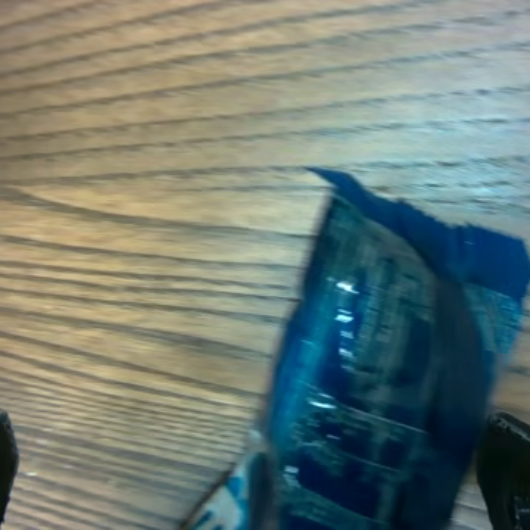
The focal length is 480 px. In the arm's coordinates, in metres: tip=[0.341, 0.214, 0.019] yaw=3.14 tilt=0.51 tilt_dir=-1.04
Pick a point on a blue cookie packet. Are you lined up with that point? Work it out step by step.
Blue cookie packet: pixel (404, 324)
Going straight down, the gripper lands at: (275, 400)
Offset right in the image ≈ 0.031 m
Offset up in the image ≈ 0.023 m
Image right, in the arm's axes = (cos(yaw), sin(yaw)) = (cos(3.14), sin(3.14)) = (-1.000, 0.002)
Image up, in the arm's axes = (-sin(yaw), cos(yaw)) = (-0.002, -1.000)
Move = offset right × image right + offset up × image up = 0.031 × (-1.000, 0.002) + 0.023 × (-0.002, -1.000) = (-0.031, -0.023) m
Target = tip + move = (0.341, 0.214) + (-0.031, -0.023) = (0.310, 0.191) m
Distance to move = √((-0.031)² + (-0.023)²) = 0.039 m
Lined up (within 0.02 m)? 0.039 ≥ 0.02, so no
